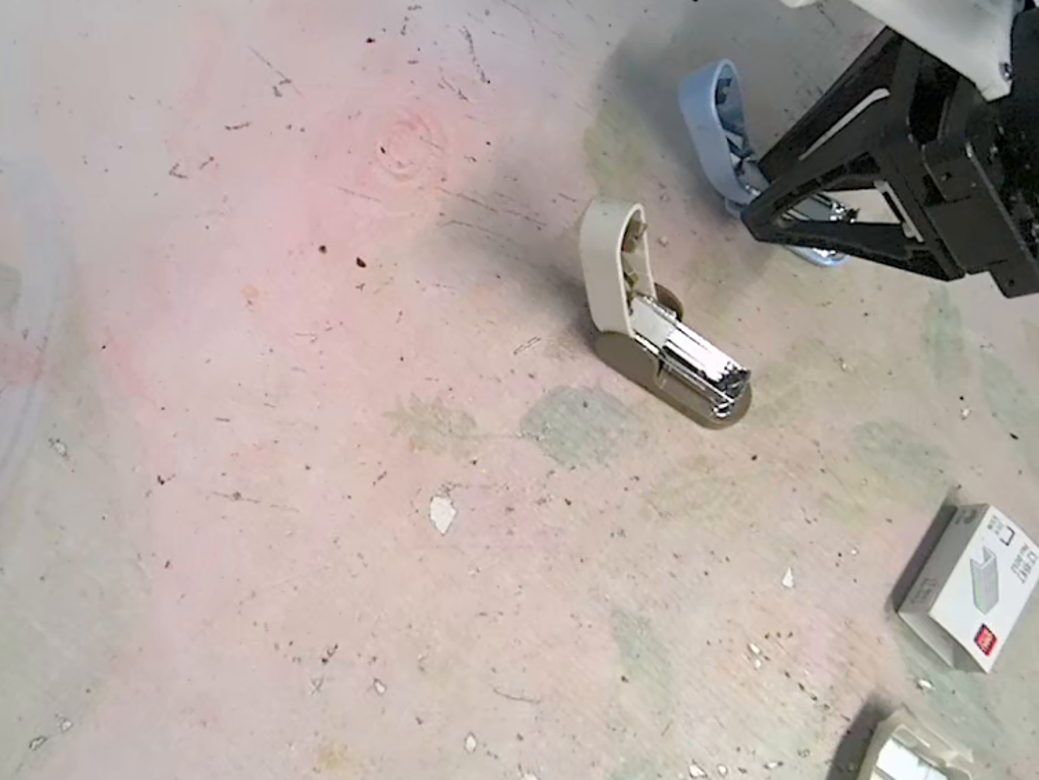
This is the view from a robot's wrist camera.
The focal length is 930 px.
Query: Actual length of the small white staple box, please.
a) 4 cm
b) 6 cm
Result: b
